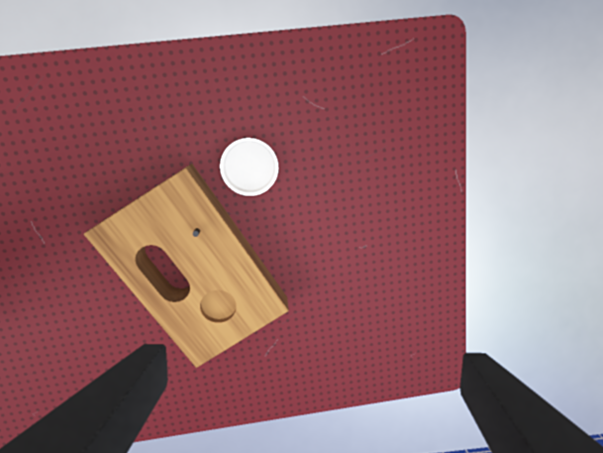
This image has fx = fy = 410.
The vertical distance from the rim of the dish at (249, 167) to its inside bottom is 0.8 cm.
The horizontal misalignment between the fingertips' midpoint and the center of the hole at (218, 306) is 12.1 cm.
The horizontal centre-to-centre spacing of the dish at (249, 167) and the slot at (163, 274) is 11.9 cm.
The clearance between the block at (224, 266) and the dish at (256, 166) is 1.7 cm.
